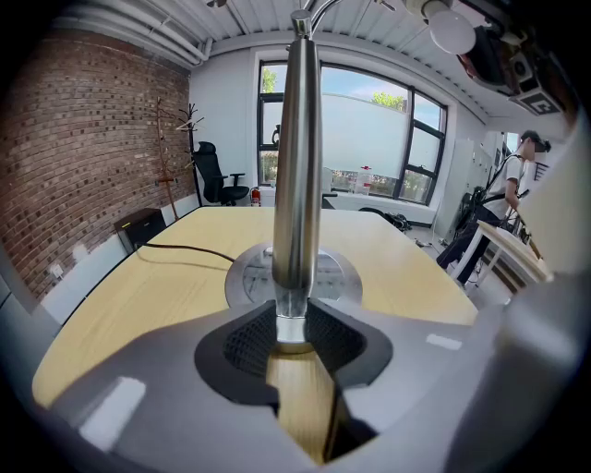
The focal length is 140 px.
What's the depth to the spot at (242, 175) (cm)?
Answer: 209.5cm
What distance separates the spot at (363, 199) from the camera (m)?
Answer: 2.189m
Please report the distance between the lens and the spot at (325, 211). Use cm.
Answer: 44.1cm
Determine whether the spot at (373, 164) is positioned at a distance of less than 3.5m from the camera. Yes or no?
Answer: Yes
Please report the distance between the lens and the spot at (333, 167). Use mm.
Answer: 2222mm
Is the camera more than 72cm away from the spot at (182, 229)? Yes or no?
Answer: No
